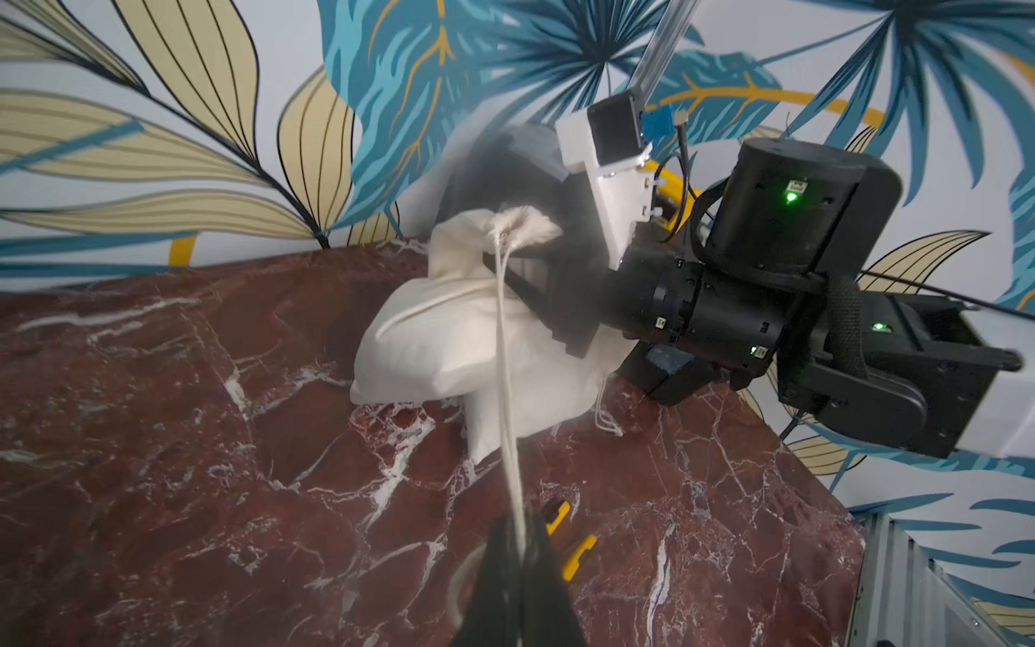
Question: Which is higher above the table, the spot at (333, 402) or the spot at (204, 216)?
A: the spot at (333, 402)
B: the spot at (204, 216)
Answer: B

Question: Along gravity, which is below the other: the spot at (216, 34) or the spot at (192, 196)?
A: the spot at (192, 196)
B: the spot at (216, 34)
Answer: A

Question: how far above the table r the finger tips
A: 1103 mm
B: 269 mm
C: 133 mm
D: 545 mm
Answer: B

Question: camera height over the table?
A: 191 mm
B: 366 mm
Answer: B

